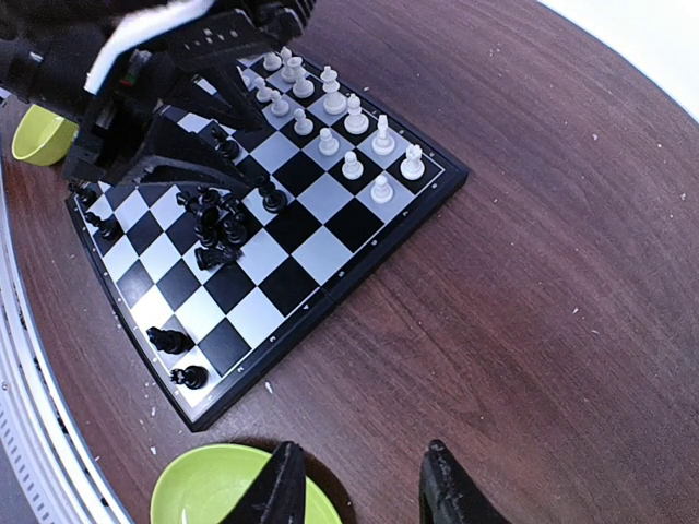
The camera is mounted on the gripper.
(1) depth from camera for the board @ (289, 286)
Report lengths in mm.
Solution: roughly 254 mm
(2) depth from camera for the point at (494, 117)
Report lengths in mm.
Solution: roughly 303 mm
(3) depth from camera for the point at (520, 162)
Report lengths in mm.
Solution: roughly 286 mm
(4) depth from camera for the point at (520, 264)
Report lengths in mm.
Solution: roughly 260 mm
